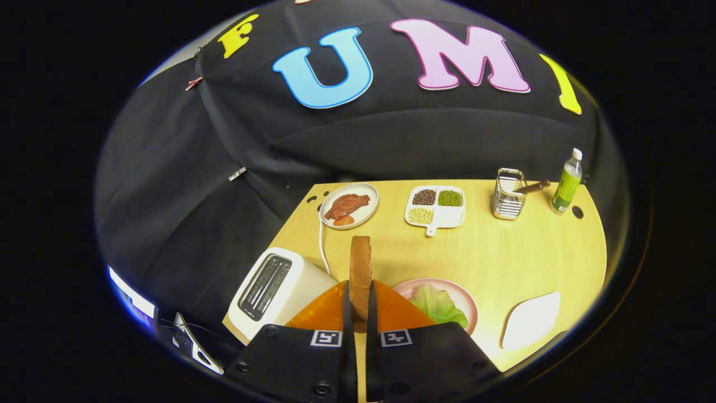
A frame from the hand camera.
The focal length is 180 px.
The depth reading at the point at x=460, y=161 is 53.5 centimetres.
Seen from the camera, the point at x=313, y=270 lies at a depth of 29.0 centimetres.
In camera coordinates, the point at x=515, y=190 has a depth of 34.9 centimetres.
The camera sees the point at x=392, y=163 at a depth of 63.7 centimetres.
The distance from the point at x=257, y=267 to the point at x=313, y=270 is 11.0 centimetres.
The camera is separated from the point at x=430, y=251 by 39.2 centimetres.
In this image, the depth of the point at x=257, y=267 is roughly 28.4 centimetres.
